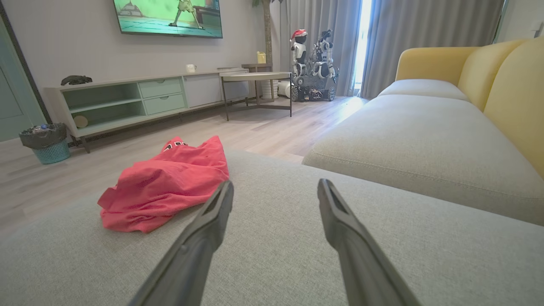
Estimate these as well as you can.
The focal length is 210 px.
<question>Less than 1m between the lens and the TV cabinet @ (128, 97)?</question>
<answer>No.</answer>
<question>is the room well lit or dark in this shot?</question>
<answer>fairly well lit</answer>
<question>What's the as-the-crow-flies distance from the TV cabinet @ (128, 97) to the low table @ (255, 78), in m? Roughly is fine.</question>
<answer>A straight line from the TV cabinet @ (128, 97) to the low table @ (255, 78) would be 1.2m long.</answer>
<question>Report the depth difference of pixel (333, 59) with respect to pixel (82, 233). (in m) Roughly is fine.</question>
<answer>Relative to the camera, pixel (333, 59) is deeper than pixel (82, 233) by 3.2m.</answer>
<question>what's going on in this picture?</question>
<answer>a gripper is held over a grey sofa seat with a crumpled red cloth on it, in a living room with a tv, a low cabinet and some robots by the curtains.</answer>
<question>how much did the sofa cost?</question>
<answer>can't tell the price from a photo.</answer>
